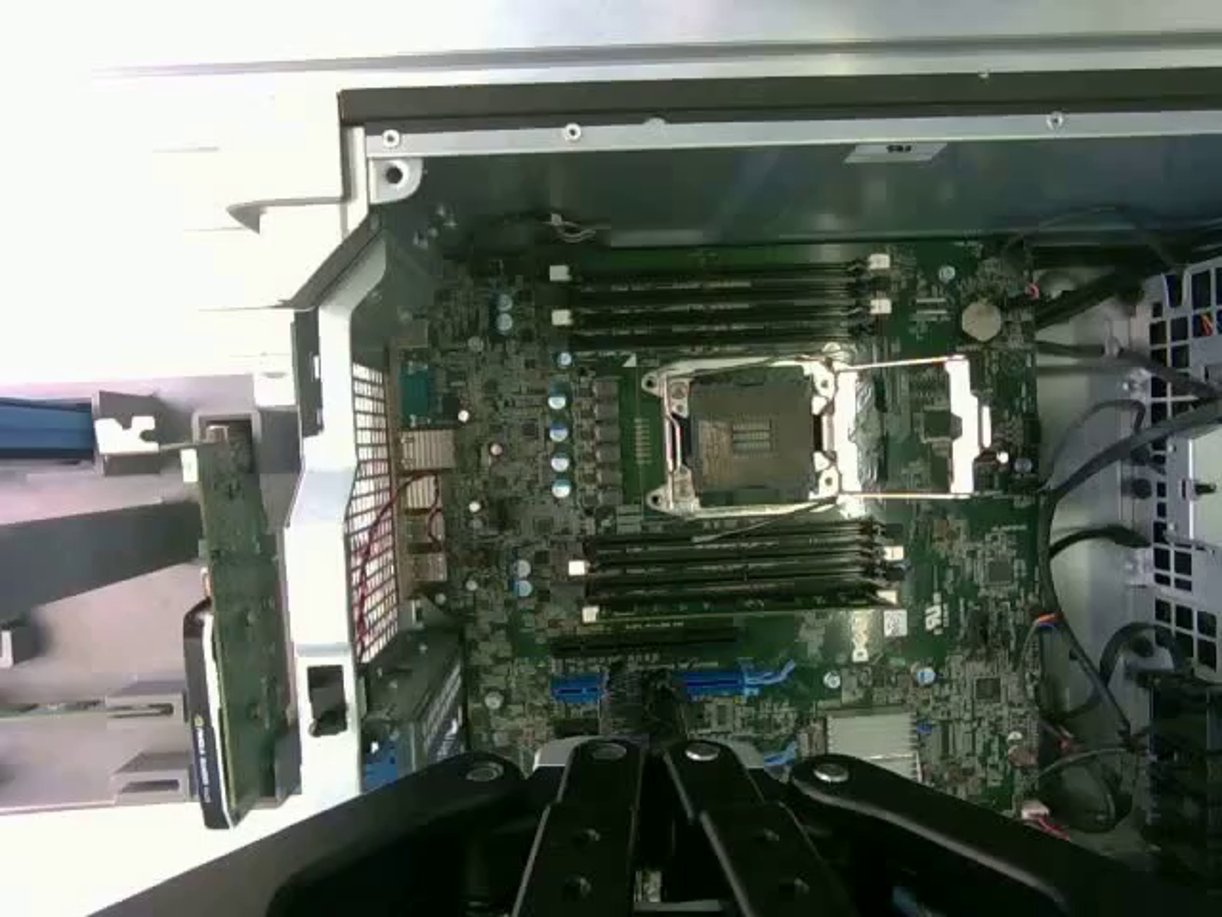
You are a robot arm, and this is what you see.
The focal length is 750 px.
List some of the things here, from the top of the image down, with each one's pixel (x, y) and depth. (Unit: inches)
black memory slot: [800, 276]; 14.0 in
black memory slot: [829, 293]; 14.0 in
black memory slot: [694, 316]; 14.0 in
black memory slot: [726, 337]; 14.1 in
blue plastic part: [73, 419]; 12.4 in
green computer motherboard: [778, 499]; 14.2 in
black memory slot: [751, 530]; 14.2 in
black memory slot: [804, 545]; 14.2 in
black memory slot: [751, 570]; 14.2 in
black memory slot: [783, 587]; 14.2 in
black memory slot: [856, 595]; 14.1 in
blue plastic part: [716, 682]; 14.2 in
blue plastic part: [569, 688]; 14.0 in
blue plastic part: [380, 768]; 9.4 in

